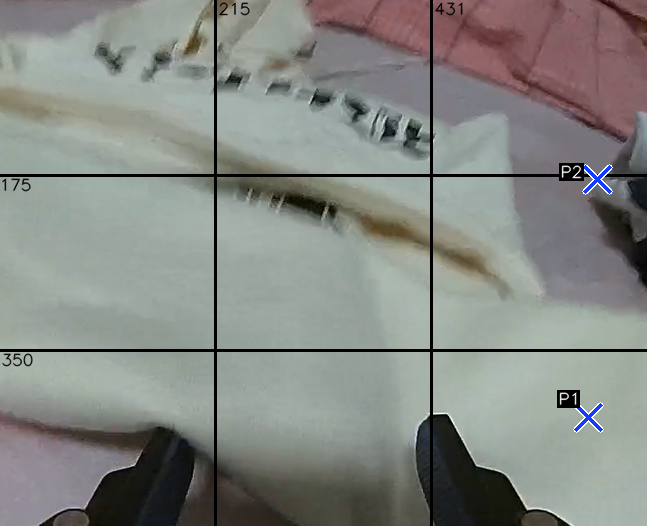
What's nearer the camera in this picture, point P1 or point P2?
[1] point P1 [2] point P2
[1] point P1

